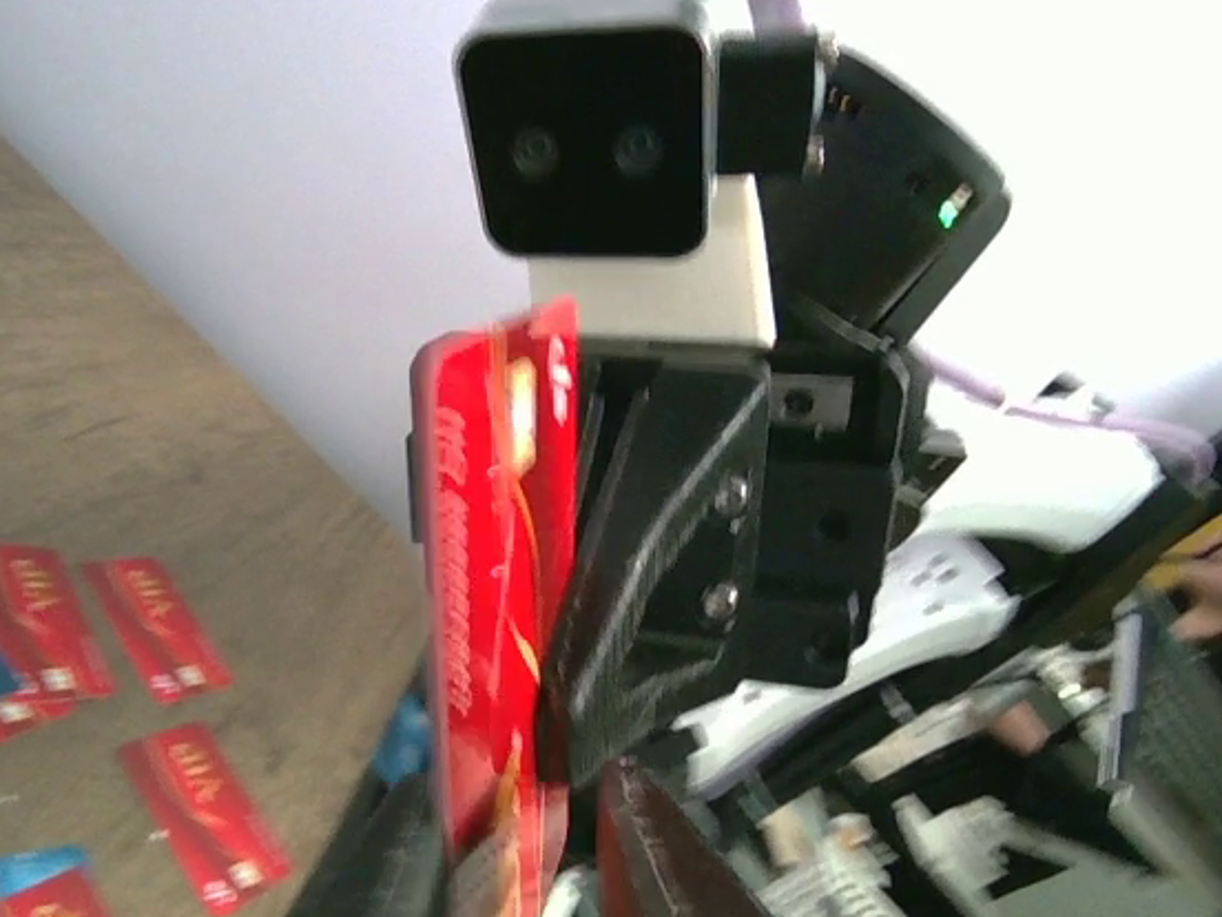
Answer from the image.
Next: overall length of the red VIP credit card at x=226, y=847. Reply in plain English.
Answer: Taking its longest dimension, the red VIP credit card at x=226, y=847 measures about 8.5 centimeters.
What depth would a depth sensor at the camera report for the red VIP credit card at x=226, y=847? Reply in plain English.
Answer: The camera depth at the red VIP credit card at x=226, y=847 is 38.4 centimeters.
